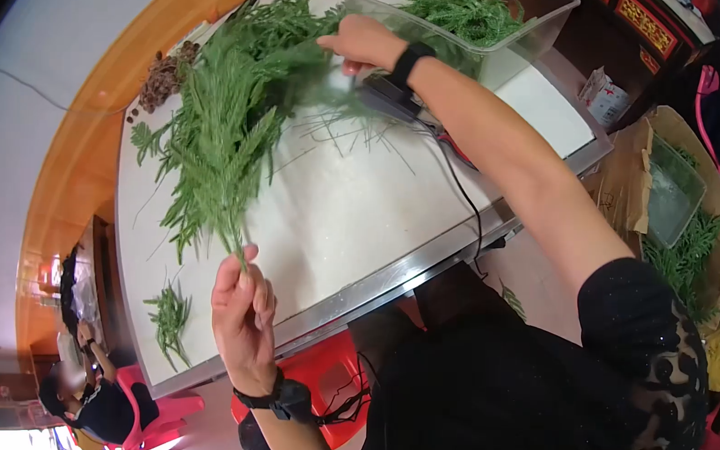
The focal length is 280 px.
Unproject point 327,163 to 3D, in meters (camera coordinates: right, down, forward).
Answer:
(-0.049, -0.093, 0.410)

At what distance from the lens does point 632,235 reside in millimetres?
488

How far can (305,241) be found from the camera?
0.392 m

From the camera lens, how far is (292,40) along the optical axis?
1.318 feet

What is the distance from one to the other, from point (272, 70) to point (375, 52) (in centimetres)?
17.0

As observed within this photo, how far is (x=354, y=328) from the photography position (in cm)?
59.0

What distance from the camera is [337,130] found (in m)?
0.420

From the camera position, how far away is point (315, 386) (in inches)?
26.78

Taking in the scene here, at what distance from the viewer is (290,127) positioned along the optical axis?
0.448m

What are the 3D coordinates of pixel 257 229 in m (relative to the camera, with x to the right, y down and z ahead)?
(-0.162, 0.005, 0.419)

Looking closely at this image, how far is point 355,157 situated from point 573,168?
33.1 centimetres

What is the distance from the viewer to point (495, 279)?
0.964 m

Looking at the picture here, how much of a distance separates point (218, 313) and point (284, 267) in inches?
6.56

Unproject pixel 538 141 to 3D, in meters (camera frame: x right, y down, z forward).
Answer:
(0.168, -0.082, 0.217)

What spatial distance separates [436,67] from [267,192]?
1.019 ft

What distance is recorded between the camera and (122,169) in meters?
0.614
